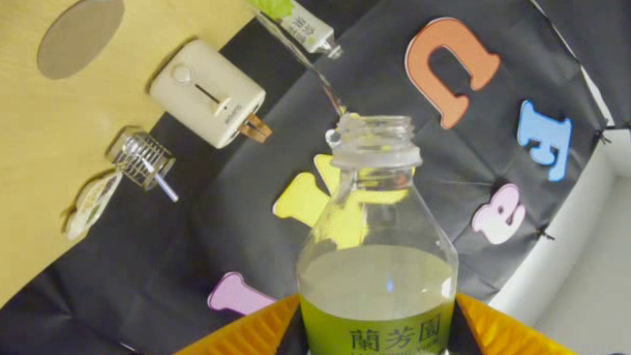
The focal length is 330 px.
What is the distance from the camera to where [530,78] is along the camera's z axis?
863 mm

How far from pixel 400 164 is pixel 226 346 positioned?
0.296ft

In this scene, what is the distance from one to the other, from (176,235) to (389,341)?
0.771 m

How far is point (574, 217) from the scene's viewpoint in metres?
1.153

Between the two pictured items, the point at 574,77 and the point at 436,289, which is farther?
the point at 574,77

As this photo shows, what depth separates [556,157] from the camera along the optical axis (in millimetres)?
976

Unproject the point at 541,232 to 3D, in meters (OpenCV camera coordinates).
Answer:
(0.850, 0.260, 1.052)

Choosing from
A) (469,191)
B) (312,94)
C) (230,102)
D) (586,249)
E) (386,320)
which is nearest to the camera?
(386,320)

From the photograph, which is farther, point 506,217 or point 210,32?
point 506,217

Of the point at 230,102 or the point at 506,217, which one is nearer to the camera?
the point at 230,102

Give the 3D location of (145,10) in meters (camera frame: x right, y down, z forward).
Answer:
(-0.216, -0.215, 0.308)

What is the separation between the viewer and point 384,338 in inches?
3.63

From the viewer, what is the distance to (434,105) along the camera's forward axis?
2.690 feet

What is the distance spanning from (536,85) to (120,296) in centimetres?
147.5

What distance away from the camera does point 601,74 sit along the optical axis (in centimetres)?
74.7

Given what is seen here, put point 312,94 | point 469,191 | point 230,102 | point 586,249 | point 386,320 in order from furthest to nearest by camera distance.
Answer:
point 586,249 > point 469,191 > point 312,94 > point 230,102 > point 386,320

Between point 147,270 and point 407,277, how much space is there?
0.859 metres

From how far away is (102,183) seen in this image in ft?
1.827

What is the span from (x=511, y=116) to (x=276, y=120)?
27.96 inches

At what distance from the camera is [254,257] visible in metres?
0.825

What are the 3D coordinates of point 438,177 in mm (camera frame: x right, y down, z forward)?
(338, 2, 884)

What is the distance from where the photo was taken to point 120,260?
738mm

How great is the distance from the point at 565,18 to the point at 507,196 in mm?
708
